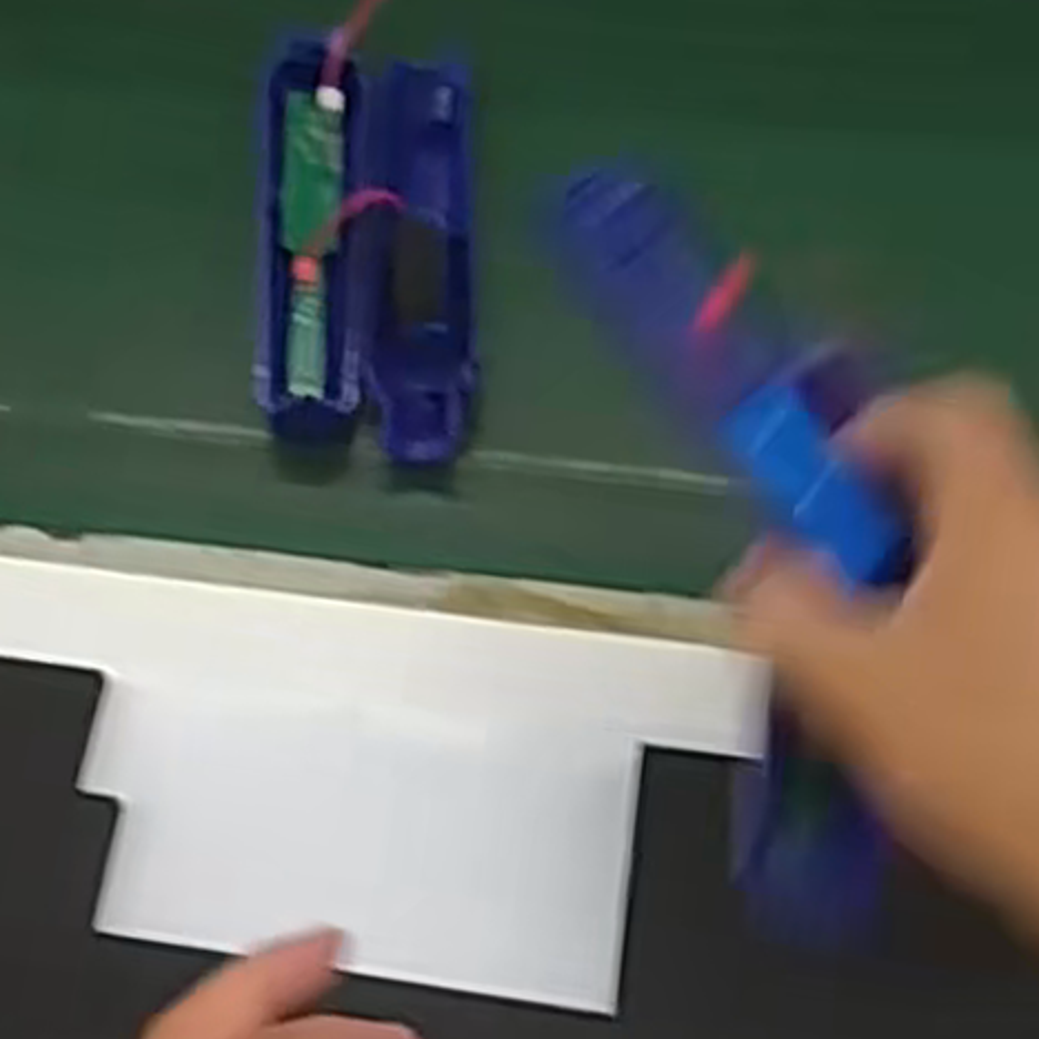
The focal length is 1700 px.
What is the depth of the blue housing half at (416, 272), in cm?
59.3
